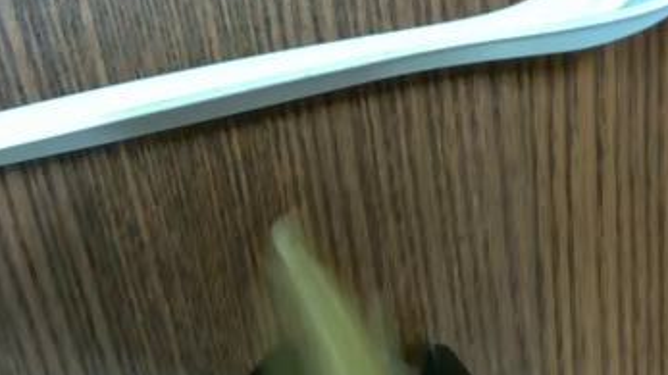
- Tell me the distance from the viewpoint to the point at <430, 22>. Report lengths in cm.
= 9.3
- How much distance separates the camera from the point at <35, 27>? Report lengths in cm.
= 8.4
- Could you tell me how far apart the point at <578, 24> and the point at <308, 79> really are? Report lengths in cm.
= 4.0
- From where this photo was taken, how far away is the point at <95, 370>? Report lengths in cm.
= 9.5
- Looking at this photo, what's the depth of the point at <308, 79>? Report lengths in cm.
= 8.5
